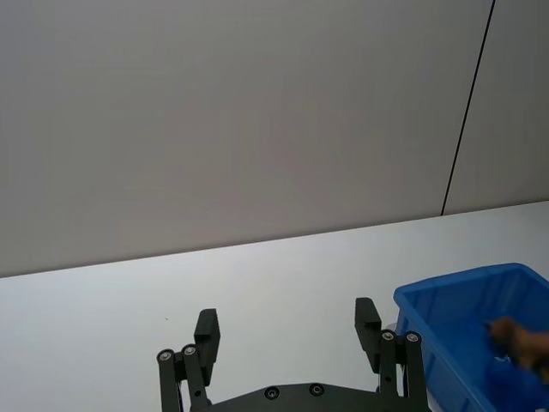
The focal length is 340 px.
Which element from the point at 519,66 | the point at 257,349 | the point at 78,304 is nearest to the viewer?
the point at 257,349

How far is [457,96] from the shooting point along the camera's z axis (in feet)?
1.757

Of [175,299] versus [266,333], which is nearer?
[266,333]

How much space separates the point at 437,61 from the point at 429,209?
266 mm

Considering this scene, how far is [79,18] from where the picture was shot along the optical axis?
0.380 meters

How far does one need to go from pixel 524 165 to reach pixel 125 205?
0.708m

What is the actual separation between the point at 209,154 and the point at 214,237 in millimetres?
144

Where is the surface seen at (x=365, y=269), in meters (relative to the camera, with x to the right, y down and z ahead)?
(0.135, 0.102, 0.508)

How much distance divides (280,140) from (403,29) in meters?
0.230

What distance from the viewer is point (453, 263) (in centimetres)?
51.6

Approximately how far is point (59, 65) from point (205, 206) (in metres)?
0.259

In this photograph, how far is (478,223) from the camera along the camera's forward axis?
612mm

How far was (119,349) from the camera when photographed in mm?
387

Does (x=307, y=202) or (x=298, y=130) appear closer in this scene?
(x=298, y=130)

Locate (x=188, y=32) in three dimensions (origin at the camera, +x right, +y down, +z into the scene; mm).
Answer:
(-107, -207, 411)

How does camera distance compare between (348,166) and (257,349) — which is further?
(348,166)

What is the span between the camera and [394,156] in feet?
1.846

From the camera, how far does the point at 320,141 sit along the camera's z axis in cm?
51.9

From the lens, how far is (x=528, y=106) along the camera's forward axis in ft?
1.874

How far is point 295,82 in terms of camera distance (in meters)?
0.469

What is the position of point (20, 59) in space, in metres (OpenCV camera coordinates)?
(-0.295, -0.163, 0.386)

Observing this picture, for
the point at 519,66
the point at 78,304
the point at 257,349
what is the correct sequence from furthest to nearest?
the point at 519,66, the point at 78,304, the point at 257,349

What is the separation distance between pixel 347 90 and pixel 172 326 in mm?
399
